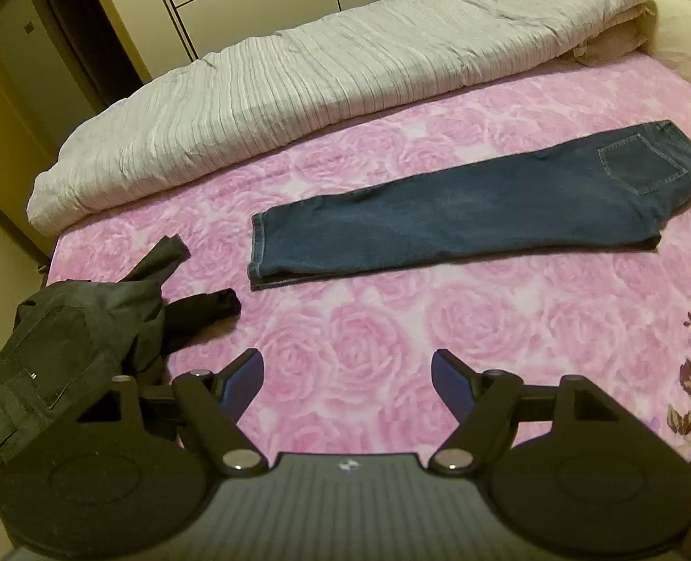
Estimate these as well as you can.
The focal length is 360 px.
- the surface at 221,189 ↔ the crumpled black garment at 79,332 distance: 40.2 centimetres.
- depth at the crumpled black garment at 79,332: 42.6 centimetres.
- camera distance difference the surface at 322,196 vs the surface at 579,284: 18.9 centimetres.
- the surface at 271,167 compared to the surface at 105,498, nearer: The surface at 105,498.
